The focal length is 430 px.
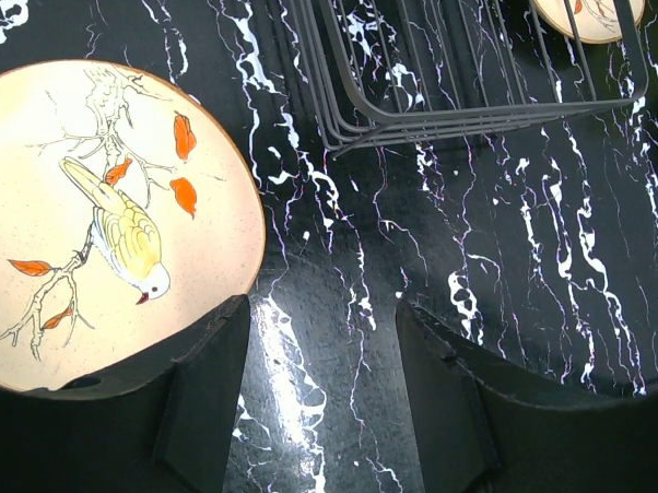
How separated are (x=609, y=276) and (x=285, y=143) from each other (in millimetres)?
360

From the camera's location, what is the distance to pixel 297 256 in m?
0.324

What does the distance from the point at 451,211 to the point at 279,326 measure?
0.604 ft

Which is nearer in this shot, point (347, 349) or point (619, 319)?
point (347, 349)

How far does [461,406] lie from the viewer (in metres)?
0.082

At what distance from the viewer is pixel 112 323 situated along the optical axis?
0.263 meters

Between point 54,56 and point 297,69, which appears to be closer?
point 54,56

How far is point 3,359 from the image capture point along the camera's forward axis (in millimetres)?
233

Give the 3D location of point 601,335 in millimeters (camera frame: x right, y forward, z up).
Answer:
(275, 424, -89)

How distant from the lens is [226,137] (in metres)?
0.288

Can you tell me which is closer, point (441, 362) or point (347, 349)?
point (441, 362)

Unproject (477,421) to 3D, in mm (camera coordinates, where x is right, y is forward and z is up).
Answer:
(26, 74, -31)

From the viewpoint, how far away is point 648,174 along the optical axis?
19.06 inches

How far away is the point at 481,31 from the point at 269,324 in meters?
0.351

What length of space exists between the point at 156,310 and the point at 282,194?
12.3 cm

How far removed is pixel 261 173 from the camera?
1.059 ft

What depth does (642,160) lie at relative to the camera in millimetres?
484

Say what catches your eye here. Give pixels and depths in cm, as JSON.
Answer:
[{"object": "orange bird plate", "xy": [98, 219], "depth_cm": 27.2}]
